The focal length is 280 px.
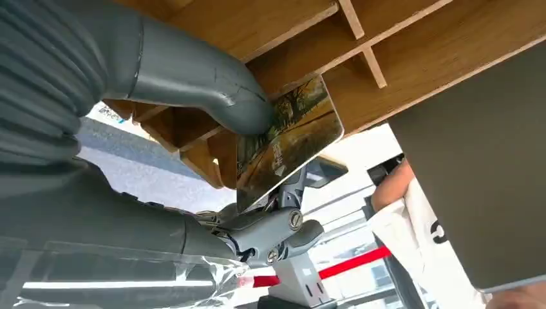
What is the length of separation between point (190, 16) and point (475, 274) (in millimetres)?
213

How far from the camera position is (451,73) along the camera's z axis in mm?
114

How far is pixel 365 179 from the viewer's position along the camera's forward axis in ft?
10.231

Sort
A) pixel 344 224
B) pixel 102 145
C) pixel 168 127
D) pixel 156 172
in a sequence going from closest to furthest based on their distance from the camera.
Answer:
pixel 168 127
pixel 102 145
pixel 156 172
pixel 344 224

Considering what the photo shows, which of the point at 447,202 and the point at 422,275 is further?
the point at 422,275

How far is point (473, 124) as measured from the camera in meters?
0.225

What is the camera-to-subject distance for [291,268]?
3.741 ft

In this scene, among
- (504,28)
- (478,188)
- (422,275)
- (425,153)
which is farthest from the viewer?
(422,275)

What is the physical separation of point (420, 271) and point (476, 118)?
0.715 m

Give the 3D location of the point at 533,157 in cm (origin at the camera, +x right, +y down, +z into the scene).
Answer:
(16.9, 0.1, 18.0)

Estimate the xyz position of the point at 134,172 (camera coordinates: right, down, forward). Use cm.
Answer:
(-81.4, 9.6, 161.6)

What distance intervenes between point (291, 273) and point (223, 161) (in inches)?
43.02

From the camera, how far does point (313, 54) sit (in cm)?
11.8

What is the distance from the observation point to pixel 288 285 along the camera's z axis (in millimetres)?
1129

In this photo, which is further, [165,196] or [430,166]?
[165,196]

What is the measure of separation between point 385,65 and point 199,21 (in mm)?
90

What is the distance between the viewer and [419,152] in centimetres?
24.3

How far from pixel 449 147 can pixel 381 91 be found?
0.140 m

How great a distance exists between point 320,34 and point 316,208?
3.506 meters

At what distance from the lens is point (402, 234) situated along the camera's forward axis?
81.7 centimetres

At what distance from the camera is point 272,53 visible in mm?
130

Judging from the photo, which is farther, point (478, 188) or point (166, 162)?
point (166, 162)

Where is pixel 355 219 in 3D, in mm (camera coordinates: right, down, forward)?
(1103, 854, 3777)
